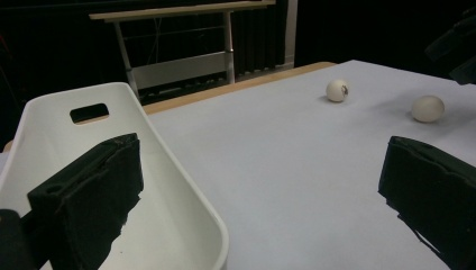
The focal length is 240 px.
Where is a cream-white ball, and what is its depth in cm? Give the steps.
Position in the image: (429, 105)
Opposite edges: (428, 96), (428, 122)
Apparent size = 122 − 96 = 26 px
True size ≈ 3.8 cm
Distance from the camera = focal length × true size ÷ apparent size = 240 × 3.8 ÷ 26 = 35.1 cm
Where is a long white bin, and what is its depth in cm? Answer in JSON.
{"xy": [174, 234], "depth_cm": 21.5}
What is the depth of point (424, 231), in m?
0.070
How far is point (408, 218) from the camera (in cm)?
7.5
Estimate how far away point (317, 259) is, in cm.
19.2
